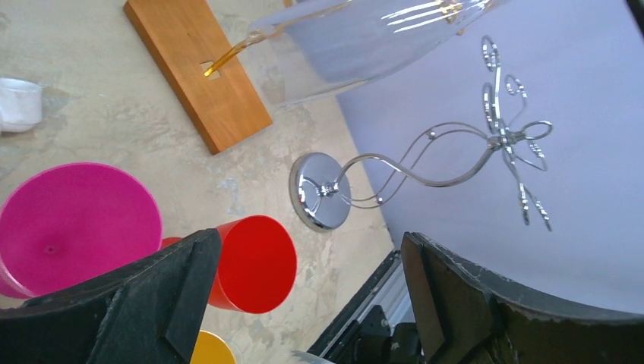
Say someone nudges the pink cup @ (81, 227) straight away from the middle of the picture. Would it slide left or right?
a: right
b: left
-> b
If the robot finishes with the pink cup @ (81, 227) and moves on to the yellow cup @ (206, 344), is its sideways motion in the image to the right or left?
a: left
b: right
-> b
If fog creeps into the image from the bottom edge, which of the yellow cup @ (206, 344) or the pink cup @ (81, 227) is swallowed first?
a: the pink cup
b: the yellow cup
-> b
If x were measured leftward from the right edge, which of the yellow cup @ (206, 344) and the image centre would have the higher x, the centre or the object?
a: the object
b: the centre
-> a
